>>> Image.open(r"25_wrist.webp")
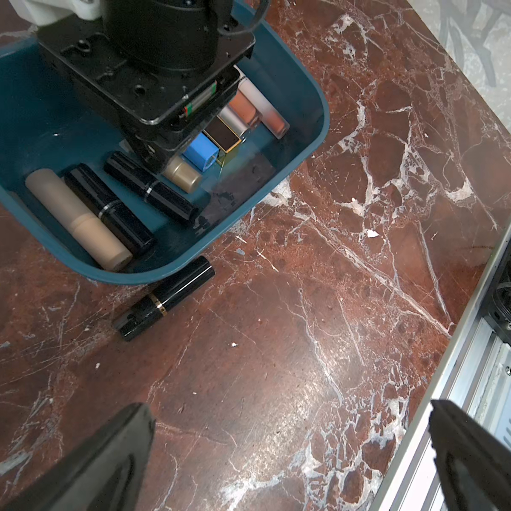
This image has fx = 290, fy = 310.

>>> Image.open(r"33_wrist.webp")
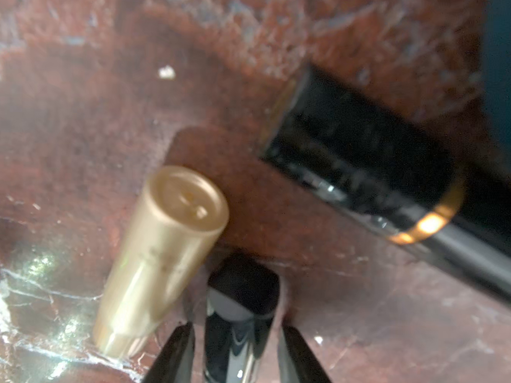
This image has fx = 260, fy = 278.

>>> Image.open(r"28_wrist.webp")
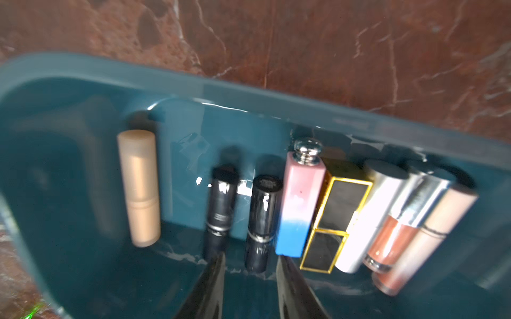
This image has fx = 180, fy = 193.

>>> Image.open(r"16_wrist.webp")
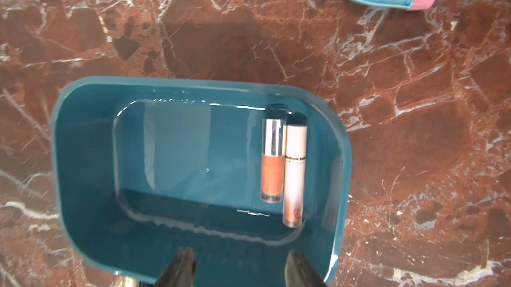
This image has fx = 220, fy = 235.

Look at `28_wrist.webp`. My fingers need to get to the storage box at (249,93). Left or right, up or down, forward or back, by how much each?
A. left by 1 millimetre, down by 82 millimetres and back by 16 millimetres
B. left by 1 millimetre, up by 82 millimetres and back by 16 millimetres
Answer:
B.
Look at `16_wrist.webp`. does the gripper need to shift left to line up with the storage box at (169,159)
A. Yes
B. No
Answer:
A.
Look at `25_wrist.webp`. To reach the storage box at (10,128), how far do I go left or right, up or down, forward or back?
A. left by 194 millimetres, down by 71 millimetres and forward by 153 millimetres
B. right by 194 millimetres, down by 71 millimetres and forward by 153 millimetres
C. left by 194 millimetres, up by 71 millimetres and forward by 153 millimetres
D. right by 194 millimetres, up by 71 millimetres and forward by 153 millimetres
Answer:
C.
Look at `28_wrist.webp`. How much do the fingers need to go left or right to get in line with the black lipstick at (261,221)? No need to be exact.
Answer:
right by 7 millimetres
